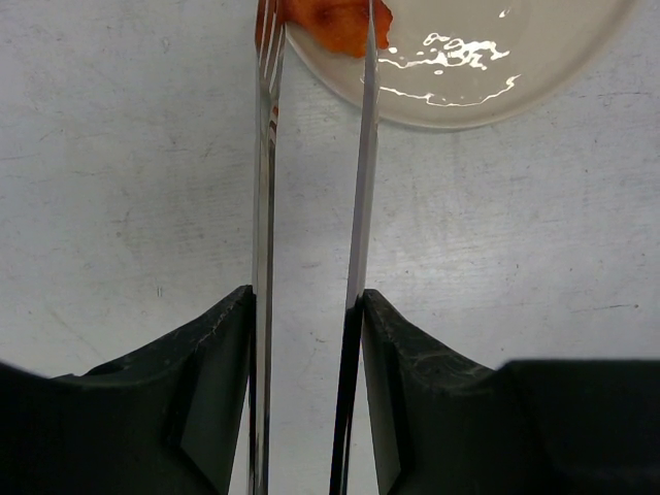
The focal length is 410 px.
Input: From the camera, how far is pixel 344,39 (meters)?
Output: 0.207 m.
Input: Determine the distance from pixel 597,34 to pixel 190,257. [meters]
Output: 0.270 m.
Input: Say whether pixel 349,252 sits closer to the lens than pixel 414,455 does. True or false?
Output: False.
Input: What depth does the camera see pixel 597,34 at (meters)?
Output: 0.220 m.
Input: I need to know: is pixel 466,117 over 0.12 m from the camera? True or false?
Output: True.
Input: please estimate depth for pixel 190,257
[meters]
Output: 0.263 m.
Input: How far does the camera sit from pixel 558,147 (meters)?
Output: 0.241 m.
